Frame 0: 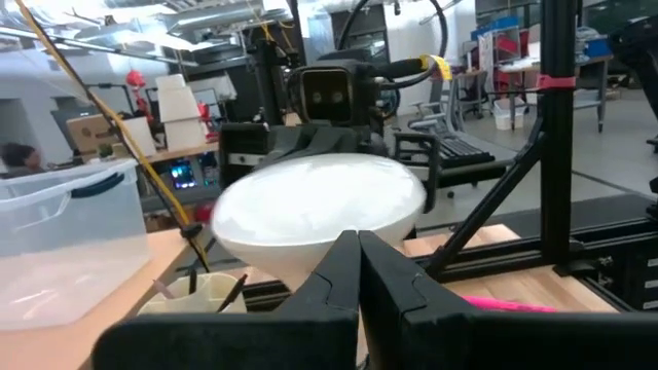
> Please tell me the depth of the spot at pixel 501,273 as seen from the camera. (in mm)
Approx. 571 mm.
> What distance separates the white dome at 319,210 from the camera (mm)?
Approx. 138 mm.
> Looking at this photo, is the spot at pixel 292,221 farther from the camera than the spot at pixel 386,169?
No.
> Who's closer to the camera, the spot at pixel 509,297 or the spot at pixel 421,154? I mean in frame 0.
The spot at pixel 421,154.
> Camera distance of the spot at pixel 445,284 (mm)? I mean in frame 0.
Approx. 573 mm.
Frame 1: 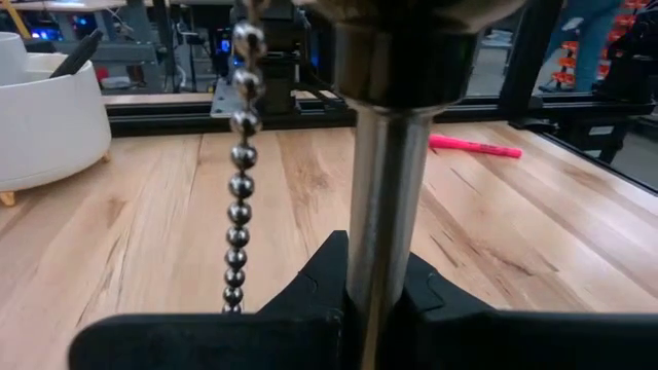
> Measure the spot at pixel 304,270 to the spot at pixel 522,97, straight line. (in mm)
Approx. 570 mm.
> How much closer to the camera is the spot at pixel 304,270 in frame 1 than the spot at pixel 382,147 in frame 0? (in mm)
182 mm.
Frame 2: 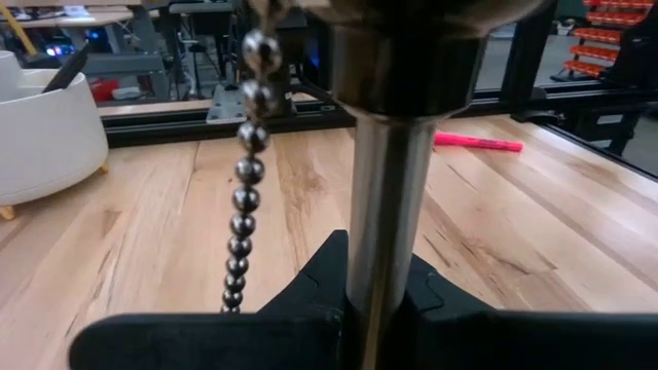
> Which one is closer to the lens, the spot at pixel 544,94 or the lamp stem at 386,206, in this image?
The lamp stem at 386,206.
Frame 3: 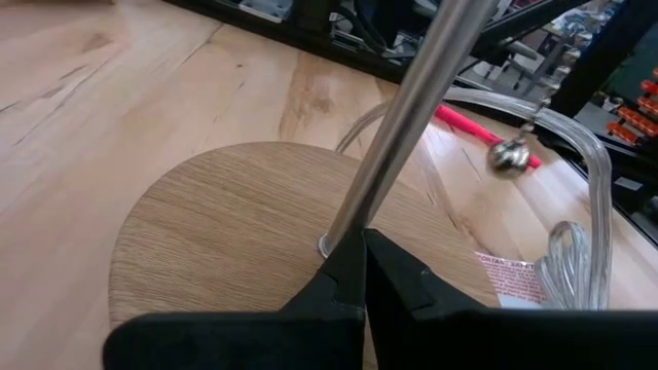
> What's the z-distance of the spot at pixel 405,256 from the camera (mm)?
Approx. 84 mm.
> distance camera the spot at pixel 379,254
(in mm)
Approx. 84 mm.
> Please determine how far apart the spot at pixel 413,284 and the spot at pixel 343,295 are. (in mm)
Approx. 15 mm.
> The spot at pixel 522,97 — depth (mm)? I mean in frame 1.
Approx. 524 mm.
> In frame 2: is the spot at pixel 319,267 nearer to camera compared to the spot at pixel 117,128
Yes.
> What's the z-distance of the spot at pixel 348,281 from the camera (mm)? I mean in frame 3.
Approx. 70 mm.
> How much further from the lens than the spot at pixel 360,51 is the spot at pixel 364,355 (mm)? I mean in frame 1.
Approx. 21 mm.
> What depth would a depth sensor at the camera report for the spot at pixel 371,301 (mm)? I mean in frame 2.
Approx. 63 mm.
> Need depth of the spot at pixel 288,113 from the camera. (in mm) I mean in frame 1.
Approx. 464 mm.
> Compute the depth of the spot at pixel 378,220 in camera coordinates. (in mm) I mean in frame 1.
Approx. 59 mm.
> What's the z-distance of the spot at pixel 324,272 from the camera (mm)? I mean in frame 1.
Approx. 74 mm.
